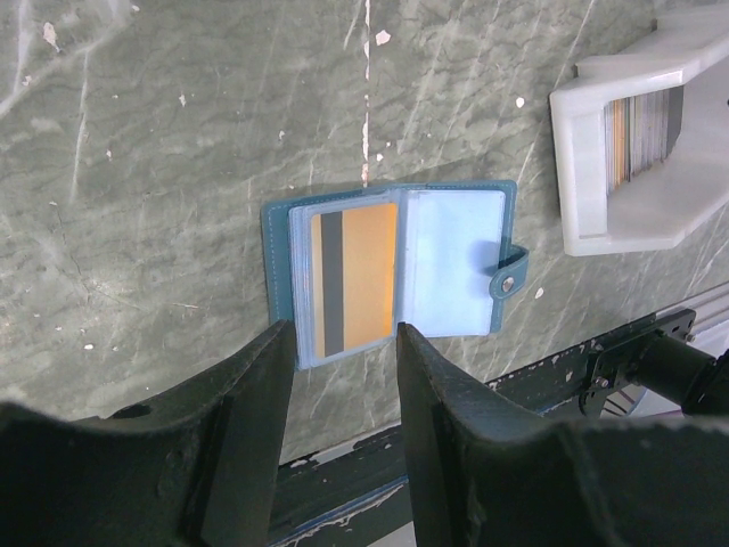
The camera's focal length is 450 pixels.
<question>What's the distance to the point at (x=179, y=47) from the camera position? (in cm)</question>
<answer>18.4</answer>
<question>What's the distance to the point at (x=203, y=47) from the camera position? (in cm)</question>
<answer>18.8</answer>
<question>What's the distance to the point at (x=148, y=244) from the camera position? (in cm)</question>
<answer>20.5</answer>
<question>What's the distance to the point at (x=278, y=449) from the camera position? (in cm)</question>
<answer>11.7</answer>
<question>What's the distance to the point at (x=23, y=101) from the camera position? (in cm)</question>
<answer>16.5</answer>
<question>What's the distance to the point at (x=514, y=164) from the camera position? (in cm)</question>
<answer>30.7</answer>
